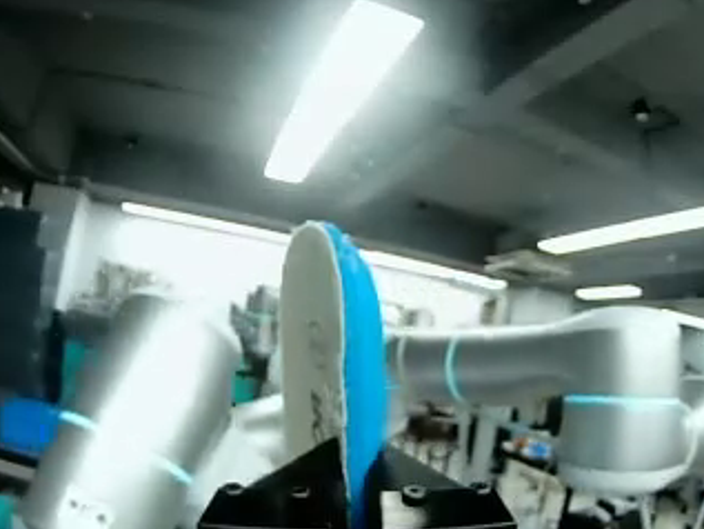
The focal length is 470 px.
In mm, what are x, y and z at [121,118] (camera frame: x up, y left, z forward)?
(1440, 2264, 4060)

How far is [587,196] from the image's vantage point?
3.92m

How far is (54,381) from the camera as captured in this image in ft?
5.40

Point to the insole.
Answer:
(338, 356)

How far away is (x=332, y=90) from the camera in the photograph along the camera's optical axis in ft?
7.49

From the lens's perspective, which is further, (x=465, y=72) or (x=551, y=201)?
(x=551, y=201)

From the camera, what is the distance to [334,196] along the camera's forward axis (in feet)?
16.16

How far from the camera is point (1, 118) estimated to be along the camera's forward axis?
11.276 ft

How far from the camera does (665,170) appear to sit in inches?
124.90

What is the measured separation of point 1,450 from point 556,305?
6.06 meters

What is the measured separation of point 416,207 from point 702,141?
3184mm

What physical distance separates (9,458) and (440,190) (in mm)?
4141

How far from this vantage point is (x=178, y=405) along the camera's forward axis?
0.25 metres

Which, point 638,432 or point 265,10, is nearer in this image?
point 638,432

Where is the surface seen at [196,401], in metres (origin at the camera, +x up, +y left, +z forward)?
(-0.080, 0.091, 0.257)

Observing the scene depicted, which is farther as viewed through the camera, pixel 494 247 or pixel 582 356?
pixel 494 247

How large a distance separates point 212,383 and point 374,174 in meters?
3.90

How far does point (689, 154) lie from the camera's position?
288.2 centimetres
